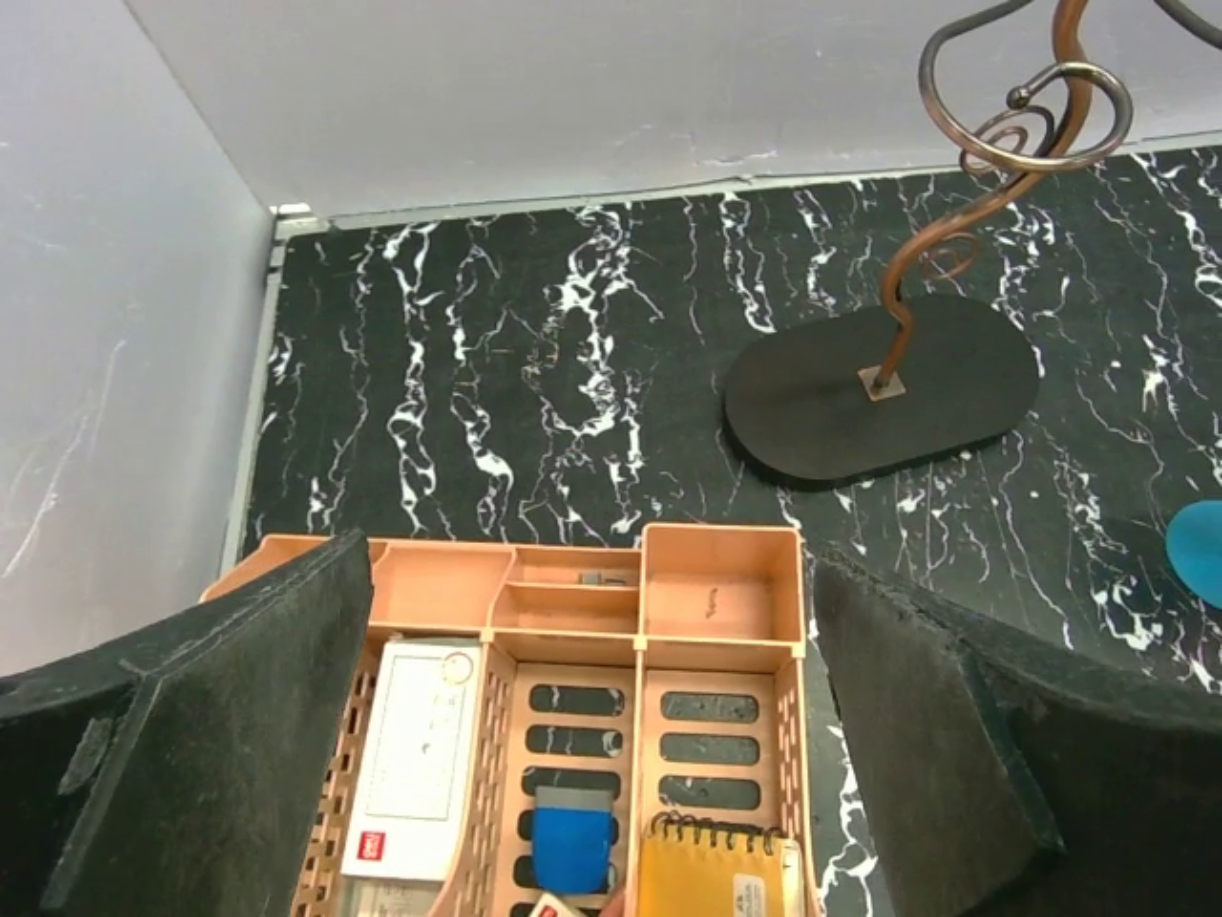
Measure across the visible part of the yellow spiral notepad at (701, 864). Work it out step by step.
Actual size ≈ 7.2 cm
Edges: (642, 864), (799, 864)
Size in the image = 799 - 642 = 157 px
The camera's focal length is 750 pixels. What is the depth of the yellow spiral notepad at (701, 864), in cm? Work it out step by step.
Depth = focal length * actual size / size in the image = 750 * 7.2 / 157 = 34.4 cm
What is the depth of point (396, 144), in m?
0.603
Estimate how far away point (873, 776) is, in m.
0.115
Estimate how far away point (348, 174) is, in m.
0.628
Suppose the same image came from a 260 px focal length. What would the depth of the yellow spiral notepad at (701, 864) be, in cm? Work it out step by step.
Depth = focal length * actual size / size in the image = 260 * 7.2 / 157 = 11.9 cm
